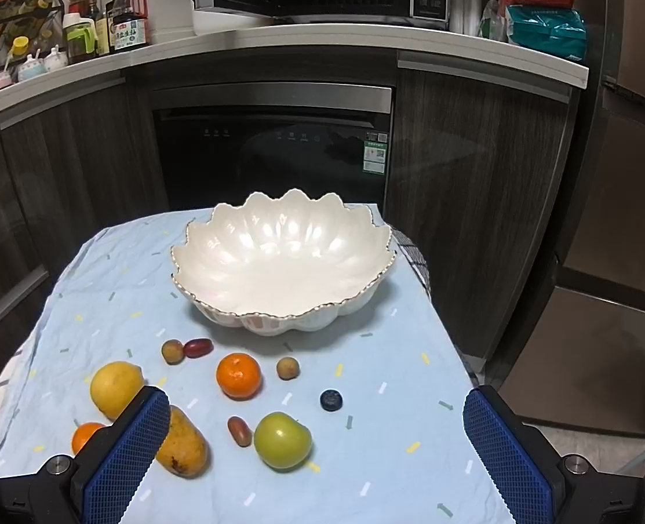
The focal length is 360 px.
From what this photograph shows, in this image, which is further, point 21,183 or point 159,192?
point 159,192

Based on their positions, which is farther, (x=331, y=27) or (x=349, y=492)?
(x=331, y=27)

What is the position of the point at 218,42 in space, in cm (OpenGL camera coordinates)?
(-20.2, 44.0, -59.4)

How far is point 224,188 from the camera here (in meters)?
0.836

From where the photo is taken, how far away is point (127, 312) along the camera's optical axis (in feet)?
1.399

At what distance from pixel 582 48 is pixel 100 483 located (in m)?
0.715

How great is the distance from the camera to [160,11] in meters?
0.748

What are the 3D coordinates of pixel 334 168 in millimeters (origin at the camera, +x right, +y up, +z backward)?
(25, 189, -713)

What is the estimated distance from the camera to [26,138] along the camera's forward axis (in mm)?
497

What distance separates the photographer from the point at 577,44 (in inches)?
15.54

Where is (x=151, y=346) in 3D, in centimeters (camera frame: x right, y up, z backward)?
(-20.4, -9.9, -38.5)

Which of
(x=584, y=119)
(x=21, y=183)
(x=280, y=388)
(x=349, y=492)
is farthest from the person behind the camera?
(x=21, y=183)

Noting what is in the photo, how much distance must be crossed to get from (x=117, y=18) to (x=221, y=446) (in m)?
1.014

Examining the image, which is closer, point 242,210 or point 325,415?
point 325,415

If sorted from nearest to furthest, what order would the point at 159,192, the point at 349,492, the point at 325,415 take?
the point at 349,492, the point at 325,415, the point at 159,192

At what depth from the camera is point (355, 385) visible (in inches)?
13.63

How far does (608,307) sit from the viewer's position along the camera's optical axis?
1.675 feet

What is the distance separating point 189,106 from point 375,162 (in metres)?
0.444

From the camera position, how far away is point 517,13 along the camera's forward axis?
43.0 centimetres

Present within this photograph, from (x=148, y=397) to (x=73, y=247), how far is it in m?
0.796

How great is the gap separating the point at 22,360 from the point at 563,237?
867 millimetres

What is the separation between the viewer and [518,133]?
53.6 cm

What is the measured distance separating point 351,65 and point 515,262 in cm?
50.5
